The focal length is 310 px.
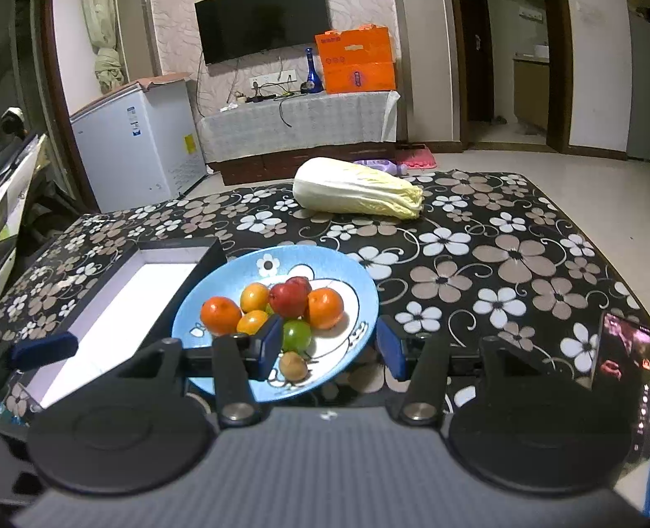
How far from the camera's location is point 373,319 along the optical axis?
0.849 feet

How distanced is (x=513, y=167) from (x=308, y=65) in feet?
5.010

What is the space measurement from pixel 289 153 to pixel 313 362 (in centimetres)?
176.0

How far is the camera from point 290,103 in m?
1.623

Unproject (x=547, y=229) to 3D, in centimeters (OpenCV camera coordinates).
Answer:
(33.5, -4.7, 37.7)

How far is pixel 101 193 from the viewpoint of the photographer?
6.224 ft

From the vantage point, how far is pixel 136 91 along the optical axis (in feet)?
4.642

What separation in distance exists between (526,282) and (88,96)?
114.07 inches

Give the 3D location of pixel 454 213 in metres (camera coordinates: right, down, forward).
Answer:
(0.203, -0.078, 0.451)

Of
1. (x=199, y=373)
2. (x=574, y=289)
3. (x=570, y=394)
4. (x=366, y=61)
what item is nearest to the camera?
(x=570, y=394)

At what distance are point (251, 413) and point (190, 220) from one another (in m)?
0.584

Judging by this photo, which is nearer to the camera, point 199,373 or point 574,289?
point 199,373

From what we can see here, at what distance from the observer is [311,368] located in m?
0.258

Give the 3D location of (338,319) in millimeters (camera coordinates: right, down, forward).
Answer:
(13, 52, 285)

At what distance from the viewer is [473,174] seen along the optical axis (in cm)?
56.7

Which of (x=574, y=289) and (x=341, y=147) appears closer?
(x=574, y=289)

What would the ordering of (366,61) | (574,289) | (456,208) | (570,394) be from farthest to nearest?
(366,61) → (456,208) → (574,289) → (570,394)

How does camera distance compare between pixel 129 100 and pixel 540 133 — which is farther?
pixel 540 133

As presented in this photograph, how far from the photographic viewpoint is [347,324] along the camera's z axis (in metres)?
0.292

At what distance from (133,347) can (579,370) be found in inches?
18.42

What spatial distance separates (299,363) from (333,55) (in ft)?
5.641

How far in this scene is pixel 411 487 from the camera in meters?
0.038

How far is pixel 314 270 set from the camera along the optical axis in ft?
1.181
